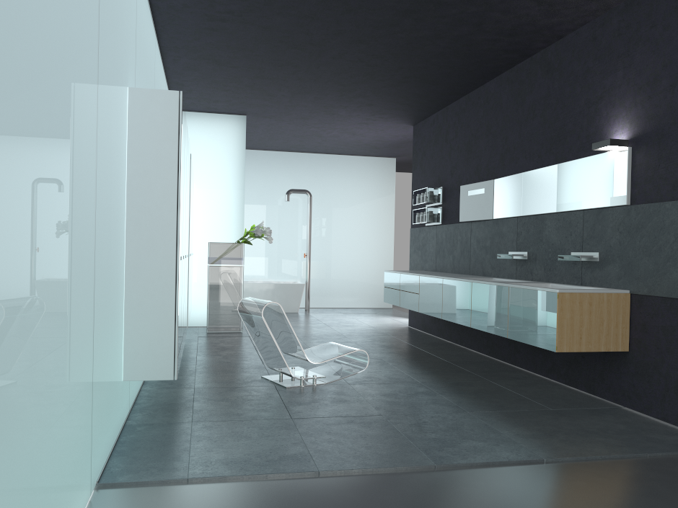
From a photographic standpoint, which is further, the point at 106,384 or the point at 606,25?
the point at 606,25

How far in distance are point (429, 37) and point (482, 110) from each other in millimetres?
2194

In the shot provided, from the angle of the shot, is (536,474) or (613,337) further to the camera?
(613,337)

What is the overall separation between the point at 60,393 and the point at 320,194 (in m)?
13.1

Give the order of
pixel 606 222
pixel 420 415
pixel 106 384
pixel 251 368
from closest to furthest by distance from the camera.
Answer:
pixel 106 384 < pixel 420 415 < pixel 606 222 < pixel 251 368

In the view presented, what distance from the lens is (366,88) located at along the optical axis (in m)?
9.39

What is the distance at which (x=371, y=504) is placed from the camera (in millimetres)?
3512

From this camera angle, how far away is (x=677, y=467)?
423 cm

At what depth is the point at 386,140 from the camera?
1361 centimetres

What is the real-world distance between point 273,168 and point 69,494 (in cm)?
1282

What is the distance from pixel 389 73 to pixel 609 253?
3994 millimetres

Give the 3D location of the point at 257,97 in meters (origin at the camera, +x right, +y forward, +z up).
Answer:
(-1.28, 10.14, 2.47)

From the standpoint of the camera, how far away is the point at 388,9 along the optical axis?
250 inches

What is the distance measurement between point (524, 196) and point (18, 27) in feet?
21.5

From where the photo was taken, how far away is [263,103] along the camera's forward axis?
10.5m

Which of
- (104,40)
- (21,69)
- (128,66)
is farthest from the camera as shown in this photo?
(128,66)

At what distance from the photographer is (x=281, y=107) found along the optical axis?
35.3 ft

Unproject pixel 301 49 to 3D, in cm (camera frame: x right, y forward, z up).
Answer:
(-44, 768, 245)

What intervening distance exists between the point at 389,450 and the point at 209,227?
25.0 ft

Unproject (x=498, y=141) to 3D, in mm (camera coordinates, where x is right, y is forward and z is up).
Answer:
(2130, 8508, 1500)

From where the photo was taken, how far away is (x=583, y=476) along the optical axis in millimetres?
4011

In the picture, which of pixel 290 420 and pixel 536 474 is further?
pixel 290 420

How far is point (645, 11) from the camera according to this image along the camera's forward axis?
224 inches
